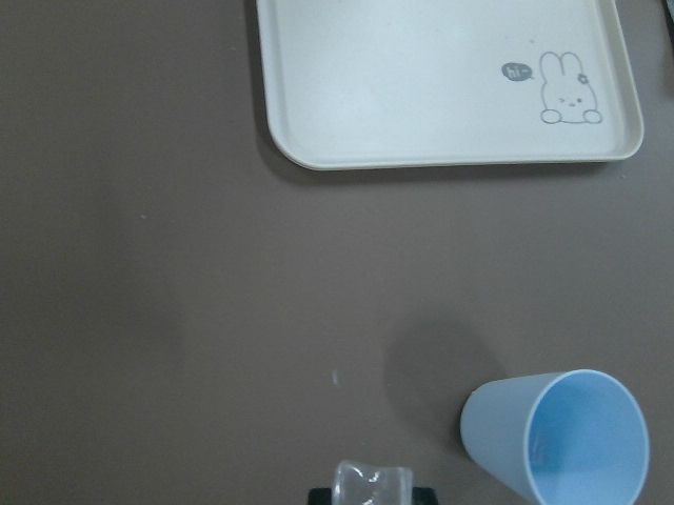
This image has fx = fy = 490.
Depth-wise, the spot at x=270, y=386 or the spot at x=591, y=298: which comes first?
the spot at x=270, y=386
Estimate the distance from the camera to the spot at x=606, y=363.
roughly 0.358m
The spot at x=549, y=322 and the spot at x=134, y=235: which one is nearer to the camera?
the spot at x=134, y=235
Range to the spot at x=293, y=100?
roughly 0.326m
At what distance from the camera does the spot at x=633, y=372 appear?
roughly 0.363m
